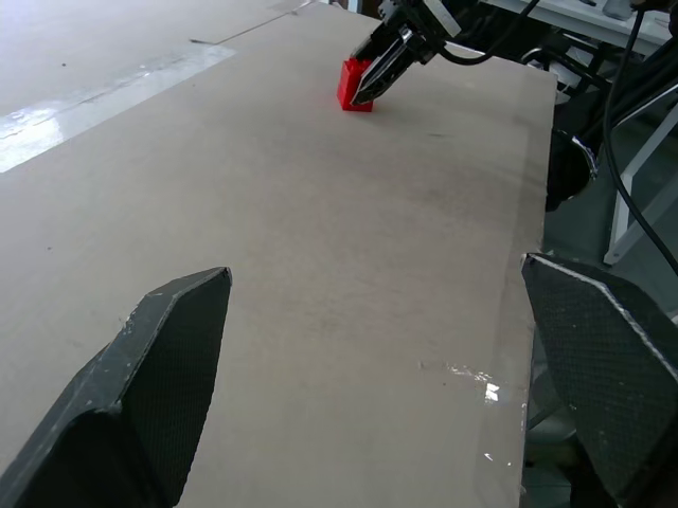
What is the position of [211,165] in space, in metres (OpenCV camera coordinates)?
(-0.097, -0.069, 0.316)

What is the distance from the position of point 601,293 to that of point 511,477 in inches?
5.79

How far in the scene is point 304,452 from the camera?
17.6 centimetres

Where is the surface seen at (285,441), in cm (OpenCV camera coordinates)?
(-2.3, 8.0, 17.8)

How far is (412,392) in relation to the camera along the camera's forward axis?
8.06 inches

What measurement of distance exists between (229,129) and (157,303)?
12.23 inches

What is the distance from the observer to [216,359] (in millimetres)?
90

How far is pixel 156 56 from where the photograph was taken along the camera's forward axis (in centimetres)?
44.0

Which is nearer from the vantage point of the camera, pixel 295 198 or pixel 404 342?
pixel 404 342

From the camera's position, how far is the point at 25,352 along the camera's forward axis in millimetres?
191

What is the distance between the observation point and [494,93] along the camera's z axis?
500mm

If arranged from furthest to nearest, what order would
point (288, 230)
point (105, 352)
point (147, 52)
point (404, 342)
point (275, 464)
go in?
point (147, 52), point (288, 230), point (404, 342), point (275, 464), point (105, 352)

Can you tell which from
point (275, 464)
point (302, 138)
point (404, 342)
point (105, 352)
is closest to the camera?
point (105, 352)

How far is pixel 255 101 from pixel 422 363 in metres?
0.300

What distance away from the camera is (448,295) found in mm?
255

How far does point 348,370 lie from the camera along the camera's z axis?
208 mm

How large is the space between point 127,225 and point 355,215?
14.8 cm

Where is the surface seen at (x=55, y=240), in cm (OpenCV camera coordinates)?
(-16.6, -0.9, 24.2)

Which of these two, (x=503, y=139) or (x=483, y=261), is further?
(x=503, y=139)

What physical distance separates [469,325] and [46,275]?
236 millimetres

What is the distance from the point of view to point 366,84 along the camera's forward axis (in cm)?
38.6

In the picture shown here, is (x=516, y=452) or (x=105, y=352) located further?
(x=516, y=452)

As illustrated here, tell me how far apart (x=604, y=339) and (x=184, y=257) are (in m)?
0.223
